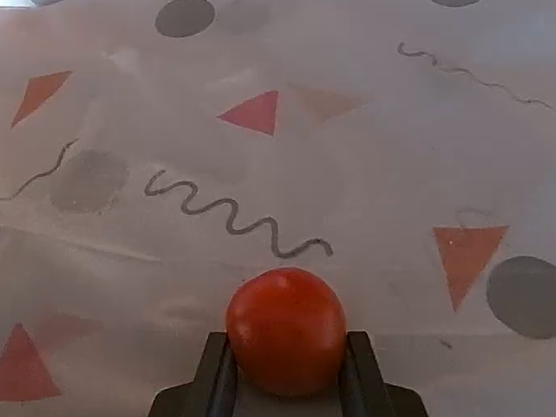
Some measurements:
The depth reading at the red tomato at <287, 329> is 109 mm.
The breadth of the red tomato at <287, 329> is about 28 mm.
